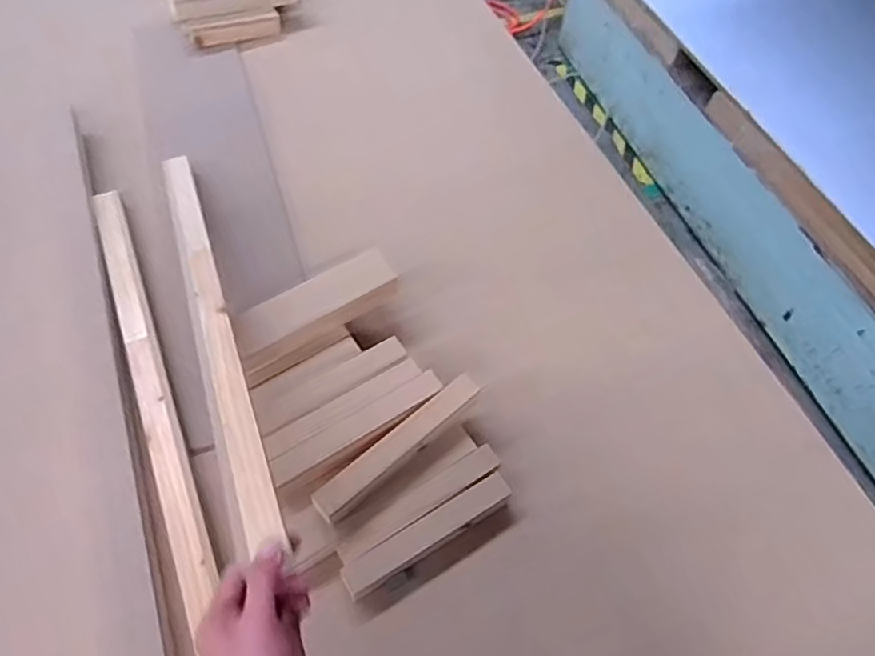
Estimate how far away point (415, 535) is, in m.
0.692
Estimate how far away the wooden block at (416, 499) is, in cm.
71.0
